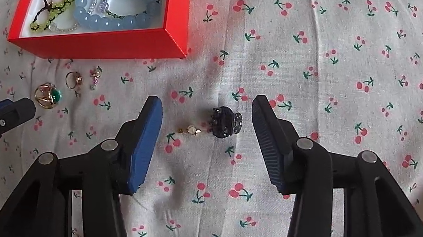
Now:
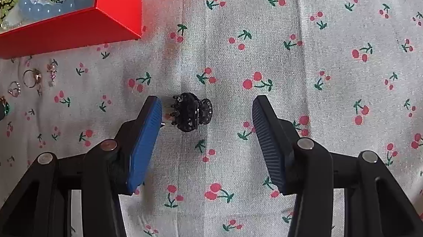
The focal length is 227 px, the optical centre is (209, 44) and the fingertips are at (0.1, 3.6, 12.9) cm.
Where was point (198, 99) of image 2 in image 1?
[233, 112]
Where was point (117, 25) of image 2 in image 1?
[175, 46]
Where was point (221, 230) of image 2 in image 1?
[238, 226]
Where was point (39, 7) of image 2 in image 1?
[97, 18]
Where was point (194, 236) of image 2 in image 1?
[213, 231]
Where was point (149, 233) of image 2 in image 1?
[170, 228]
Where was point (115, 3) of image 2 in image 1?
[175, 27]
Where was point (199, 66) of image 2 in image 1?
[235, 86]
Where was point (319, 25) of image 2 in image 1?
[332, 60]
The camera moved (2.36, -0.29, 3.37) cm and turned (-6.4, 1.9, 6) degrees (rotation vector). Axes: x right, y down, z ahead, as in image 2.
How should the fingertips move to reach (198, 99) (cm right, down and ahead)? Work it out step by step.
In image 1: (233, 112)
Lens distortion: too large to triangulate
Depth by eye ≈ 14.5 cm
Right of the camera = (x - centre x) * depth / focal length = (198 - 209) * 14.5 / 227 = -0.7 cm
Down from the camera = (y - centre y) * depth / focal length = (99 - 44) * 14.5 / 227 = 3.5 cm
From the fingertips = (right, down, depth) - fingertips = (-0.7, 3.5, 14.5) - (0.1, 3.6, 12.9) = (-0.8, -0.1, 1.6) cm
Between the fingers? no
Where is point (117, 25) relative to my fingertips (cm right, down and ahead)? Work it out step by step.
In image 1: (175, 46)
Lens distortion: too large to triangulate
Depth by eye ≈ 12.9 cm
Right of the camera ≈ -5.5 cm
Down from the camera ≈ -1.2 cm
From the fingertips = (right, down, depth) - fingertips = (-5.5, -1.2, 12.9) - (0.1, 3.6, 12.9) = (-5.6, -4.8, 0.0) cm
Between the fingers? no
